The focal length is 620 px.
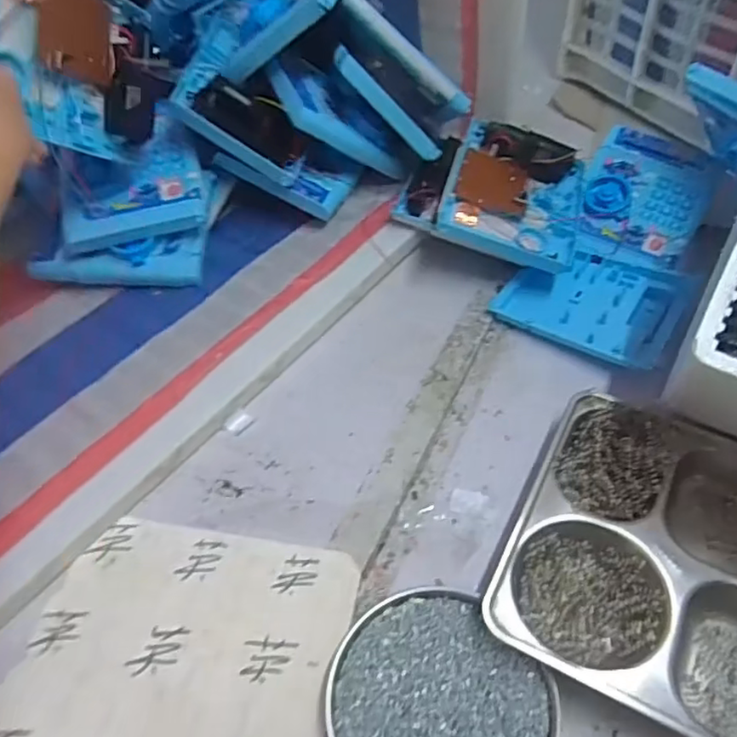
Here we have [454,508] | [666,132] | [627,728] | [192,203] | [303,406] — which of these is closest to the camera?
[627,728]

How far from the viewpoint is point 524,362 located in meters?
0.571

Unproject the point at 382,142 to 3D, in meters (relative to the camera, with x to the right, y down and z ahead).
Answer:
(0.015, -0.237, 0.660)

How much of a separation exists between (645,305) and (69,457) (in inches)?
20.62

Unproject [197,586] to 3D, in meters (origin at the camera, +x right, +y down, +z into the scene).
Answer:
(-0.121, 0.155, 0.440)

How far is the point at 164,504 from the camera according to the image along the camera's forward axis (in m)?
0.481

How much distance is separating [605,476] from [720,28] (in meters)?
0.520

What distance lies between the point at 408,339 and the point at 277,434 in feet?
0.497

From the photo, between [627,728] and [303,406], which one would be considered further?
[303,406]

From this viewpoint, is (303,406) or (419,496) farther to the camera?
(303,406)

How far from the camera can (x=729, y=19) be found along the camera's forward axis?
25.19 inches

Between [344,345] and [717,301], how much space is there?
314 millimetres

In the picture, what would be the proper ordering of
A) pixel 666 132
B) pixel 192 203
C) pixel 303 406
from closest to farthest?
pixel 303 406 → pixel 192 203 → pixel 666 132

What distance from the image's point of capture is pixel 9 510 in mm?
455

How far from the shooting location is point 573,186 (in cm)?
65.0

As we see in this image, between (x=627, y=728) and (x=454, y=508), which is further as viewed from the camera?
(x=454, y=508)

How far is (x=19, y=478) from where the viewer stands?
18.45 inches

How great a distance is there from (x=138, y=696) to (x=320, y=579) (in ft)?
0.441

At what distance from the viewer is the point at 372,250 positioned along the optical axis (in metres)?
0.626

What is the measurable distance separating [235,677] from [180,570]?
89mm

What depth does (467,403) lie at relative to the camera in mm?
543

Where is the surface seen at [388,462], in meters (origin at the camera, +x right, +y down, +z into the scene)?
(0.016, 0.076, 0.502)

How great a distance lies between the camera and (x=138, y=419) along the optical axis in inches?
20.39
